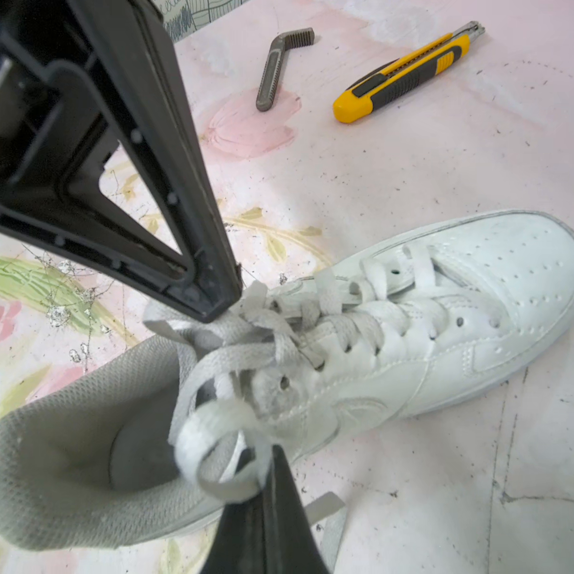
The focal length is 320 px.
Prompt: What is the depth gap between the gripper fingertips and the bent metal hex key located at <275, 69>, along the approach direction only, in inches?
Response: Estimated 14.2in.

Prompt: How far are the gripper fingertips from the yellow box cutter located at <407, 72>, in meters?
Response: approx 0.330m

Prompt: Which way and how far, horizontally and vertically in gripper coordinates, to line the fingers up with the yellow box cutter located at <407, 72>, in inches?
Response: The gripper should go 5.3in right and 4.5in up.

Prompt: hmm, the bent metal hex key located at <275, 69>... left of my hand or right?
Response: Right, as far as I can tell.

